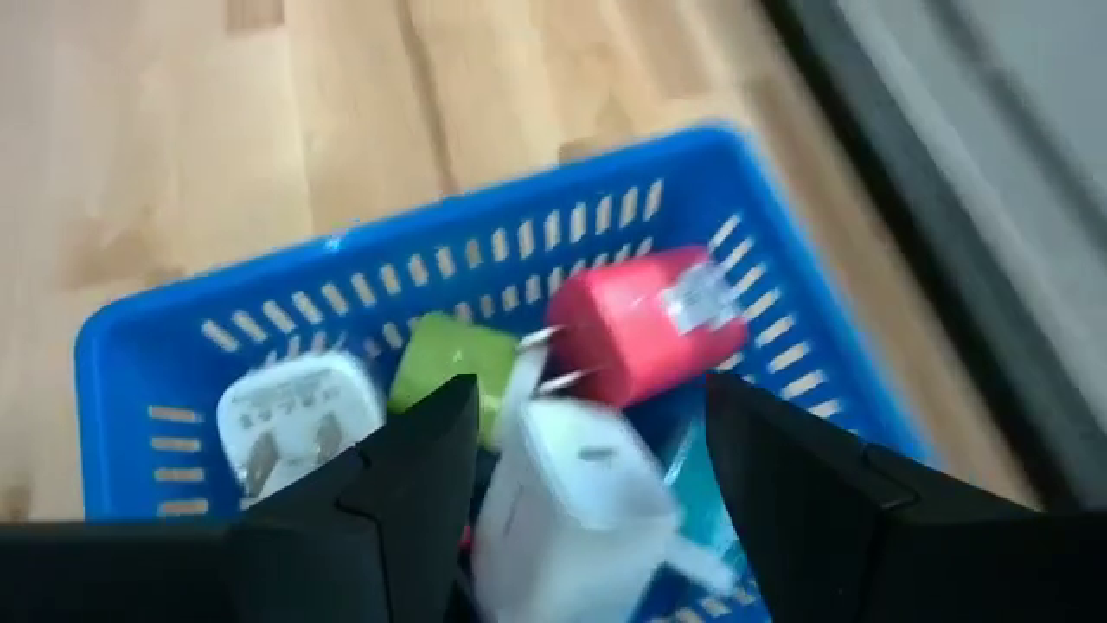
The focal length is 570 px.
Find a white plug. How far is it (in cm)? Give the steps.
Position in the image: (296, 416)
Opposite edges: (224, 452), (367, 375)
Size in the image = √((367 - 224)² + (452 - 375)²) = 162 px
True size ≈ 3.1 cm
Depth = focal length · true size / size in the image = 570 · 3.1 / 162 = 10.9 cm
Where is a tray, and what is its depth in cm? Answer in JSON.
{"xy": [518, 191], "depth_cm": 12.9}
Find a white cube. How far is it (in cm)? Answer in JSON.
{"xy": [580, 494], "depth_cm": 9.9}
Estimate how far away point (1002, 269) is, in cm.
16.3
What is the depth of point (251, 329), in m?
0.13
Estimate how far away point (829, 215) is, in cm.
19.0
